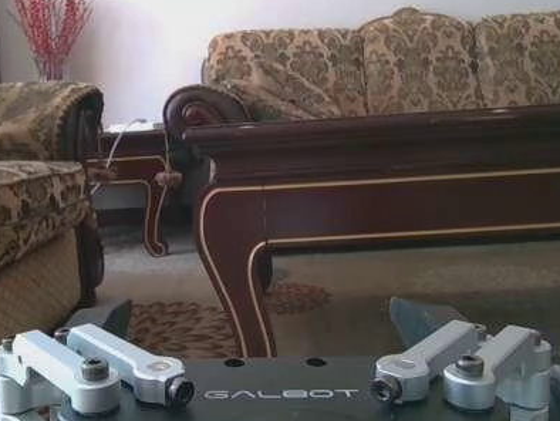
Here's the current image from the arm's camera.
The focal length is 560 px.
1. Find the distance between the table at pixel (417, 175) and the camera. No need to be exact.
Relative to the camera, the table at pixel (417, 175) sits at a depth of 0.9 meters.
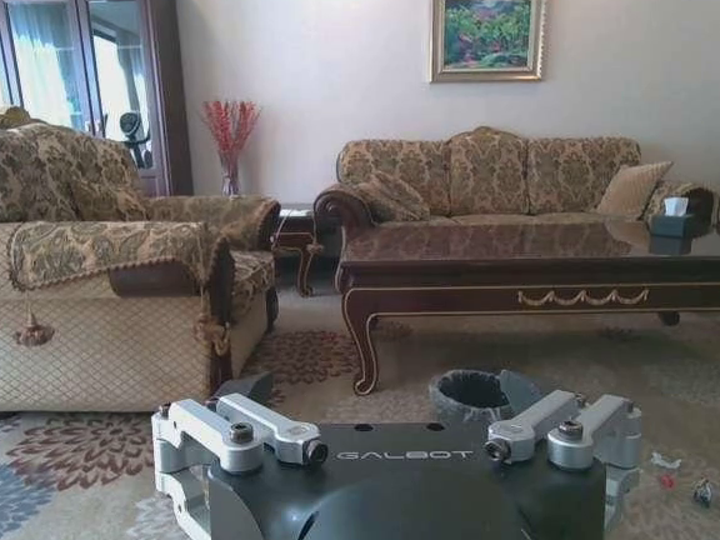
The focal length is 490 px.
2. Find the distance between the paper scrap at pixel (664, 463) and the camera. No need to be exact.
Relative to the camera, the paper scrap at pixel (664, 463) sits at a depth of 1.4 meters.
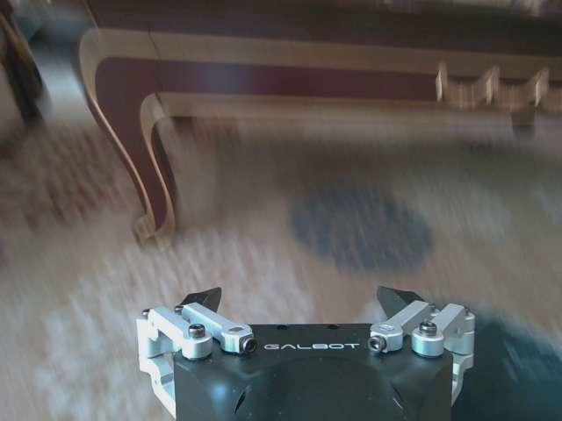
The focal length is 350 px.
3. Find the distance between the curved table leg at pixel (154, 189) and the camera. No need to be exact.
Relative to the camera, the curved table leg at pixel (154, 189) sits at a depth of 0.7 meters.
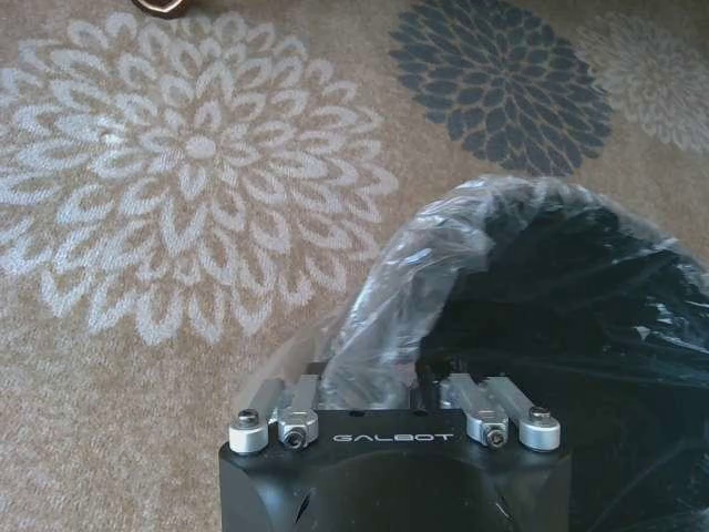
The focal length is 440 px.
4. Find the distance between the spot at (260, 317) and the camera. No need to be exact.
Relative to the camera, the spot at (260, 317) sits at a depth of 0.4 meters.
